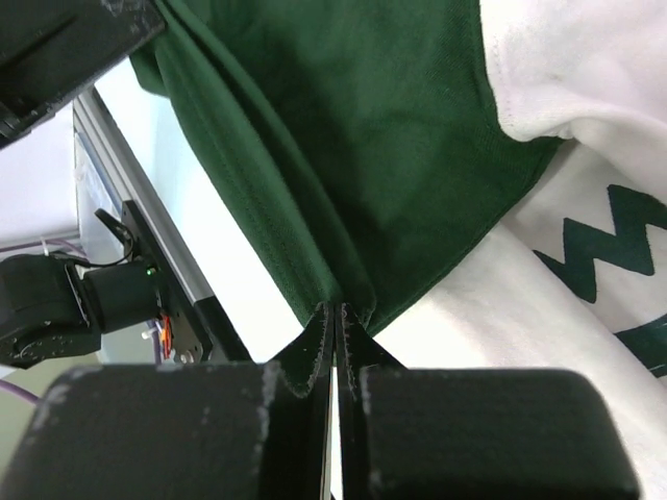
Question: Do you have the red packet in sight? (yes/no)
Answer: no

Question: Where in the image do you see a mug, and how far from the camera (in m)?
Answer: not in this picture

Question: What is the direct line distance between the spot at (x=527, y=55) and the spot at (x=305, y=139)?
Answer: about 0.117 meters

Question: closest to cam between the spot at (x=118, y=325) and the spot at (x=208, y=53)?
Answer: the spot at (x=208, y=53)

